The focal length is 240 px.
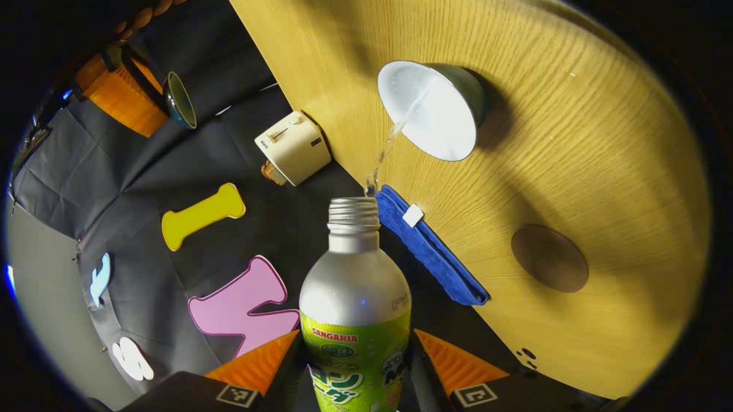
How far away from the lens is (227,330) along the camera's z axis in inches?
19.86

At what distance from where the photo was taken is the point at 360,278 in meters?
0.099

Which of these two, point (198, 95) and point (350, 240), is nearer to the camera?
point (350, 240)

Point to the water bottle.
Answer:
[357, 307]

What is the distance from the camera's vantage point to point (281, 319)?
533 millimetres

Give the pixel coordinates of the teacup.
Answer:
(430, 112)

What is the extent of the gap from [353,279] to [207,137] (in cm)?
69.4

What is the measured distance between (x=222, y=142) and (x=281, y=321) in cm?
58.3

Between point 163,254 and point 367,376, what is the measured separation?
78.4 cm

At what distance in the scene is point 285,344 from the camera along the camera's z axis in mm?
97

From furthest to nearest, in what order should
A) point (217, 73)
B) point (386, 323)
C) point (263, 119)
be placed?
point (263, 119) → point (217, 73) → point (386, 323)

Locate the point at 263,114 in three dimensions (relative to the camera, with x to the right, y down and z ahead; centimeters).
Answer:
(-29.1, -30.6, 59.3)

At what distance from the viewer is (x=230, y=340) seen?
0.489m

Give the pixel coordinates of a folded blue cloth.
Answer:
(430, 248)

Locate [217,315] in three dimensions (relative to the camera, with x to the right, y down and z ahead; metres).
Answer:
(-0.437, 0.347, 0.524)

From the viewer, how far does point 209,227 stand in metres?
0.601

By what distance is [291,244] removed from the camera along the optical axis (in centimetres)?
62.9

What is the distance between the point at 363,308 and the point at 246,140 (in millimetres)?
651

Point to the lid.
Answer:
(180, 99)

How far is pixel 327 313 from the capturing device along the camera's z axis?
0.304 feet

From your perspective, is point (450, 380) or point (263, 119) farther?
point (263, 119)

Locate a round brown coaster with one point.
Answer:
(548, 257)
